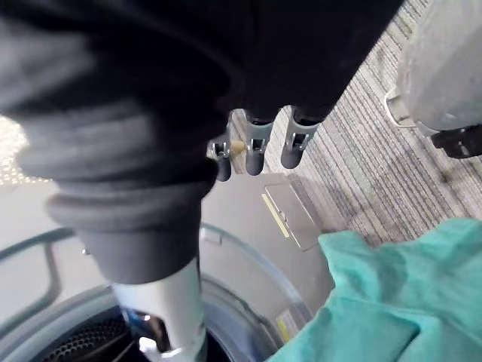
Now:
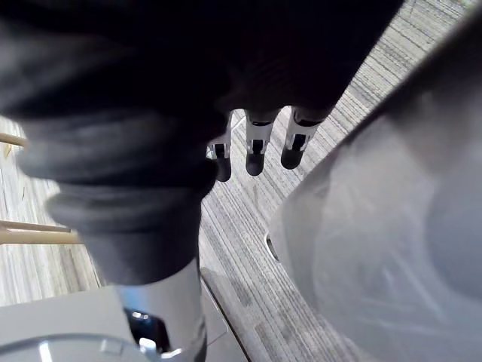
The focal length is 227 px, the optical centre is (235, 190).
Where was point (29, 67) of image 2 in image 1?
on the gripper
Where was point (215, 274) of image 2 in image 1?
[307, 180]
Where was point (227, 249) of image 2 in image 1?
[325, 149]
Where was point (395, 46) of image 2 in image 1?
out of view
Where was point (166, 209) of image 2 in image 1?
on the gripper
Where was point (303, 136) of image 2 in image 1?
on the gripper
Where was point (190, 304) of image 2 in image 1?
on the gripper
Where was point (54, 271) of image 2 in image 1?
hidden
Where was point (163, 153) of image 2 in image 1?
on the gripper
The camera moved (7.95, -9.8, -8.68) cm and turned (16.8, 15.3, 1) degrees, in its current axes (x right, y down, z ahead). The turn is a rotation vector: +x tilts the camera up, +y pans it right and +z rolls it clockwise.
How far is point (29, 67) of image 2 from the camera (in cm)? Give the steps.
In image 1: it moves with the camera, so can't triangulate
Depth ≈ 3.6 cm
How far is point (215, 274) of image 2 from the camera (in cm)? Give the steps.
In image 1: (307, 180)
Lens distortion: small
Corrected for the turn = (307, 180) rotated by (-16.8, -15.3, -1) degrees = (245, 246)
Shift in x = 245 − 215 = 30 px
Pixels from centre = 245 − 235 = 10 px
Depth = (focal length × move right − pixels from centre × move ahead) / shift = (227 × 7.95 − 10 × (-8.68)) / 30 = (1804.65 − (-86.8)) / 30 = 1891.45 / 30 = 63.0 cm
